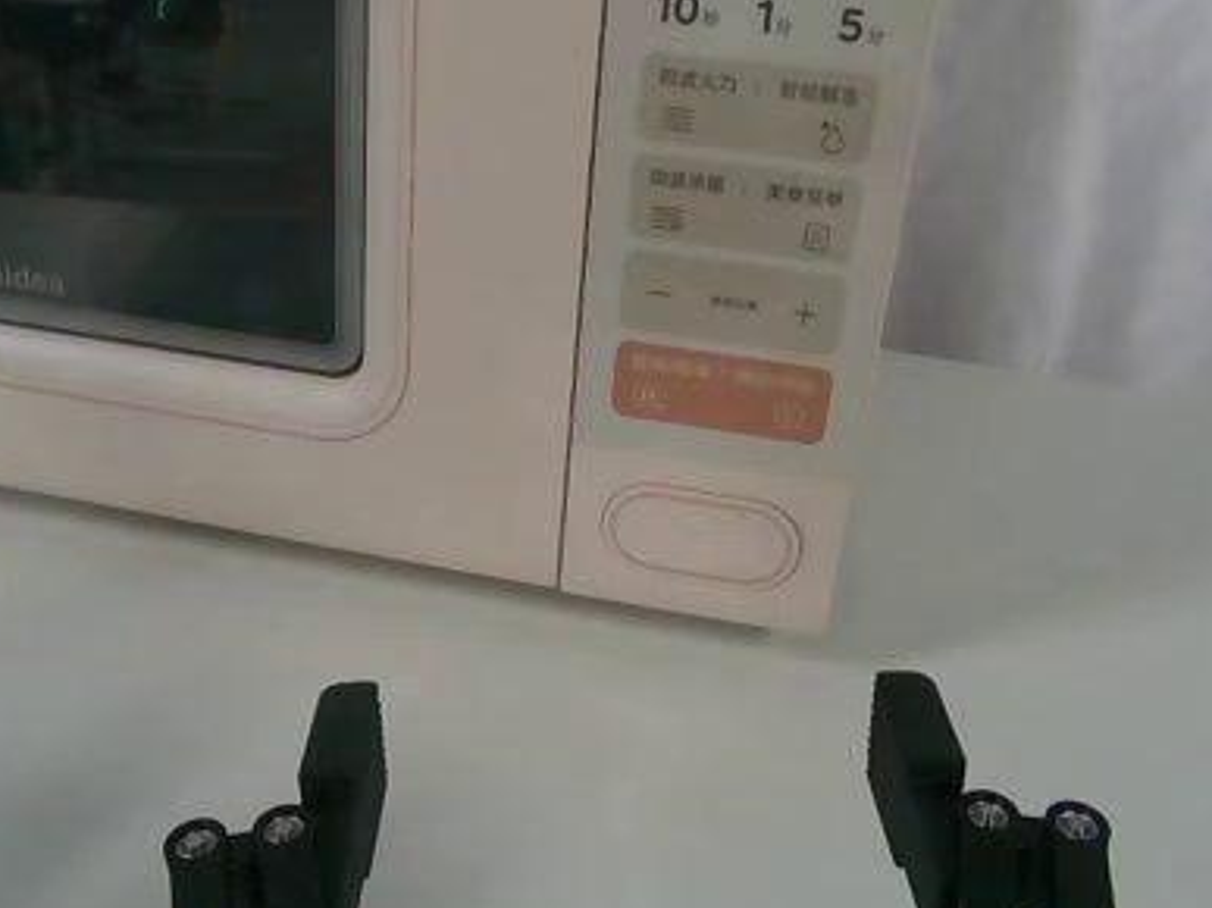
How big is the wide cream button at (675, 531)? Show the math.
Physical size ~ 5.8 cm
Endpoints: (602, 519), (800, 552)
Size in pixels = sqrt((800 - 602)**2 + (552 - 519)**2) = 201 px
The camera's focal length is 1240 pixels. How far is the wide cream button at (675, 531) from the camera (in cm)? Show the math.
Depth = focal length * physical size / size in pixels = 1240 * 5.8 / 201 = 35.8 cm
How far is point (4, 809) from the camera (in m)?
0.30
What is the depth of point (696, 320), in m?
0.33
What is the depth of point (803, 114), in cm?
30.6
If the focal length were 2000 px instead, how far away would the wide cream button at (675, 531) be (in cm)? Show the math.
Depth = focal length * physical size / size in pixels = 2000 * 5.8 / 201 = 57.7 cm
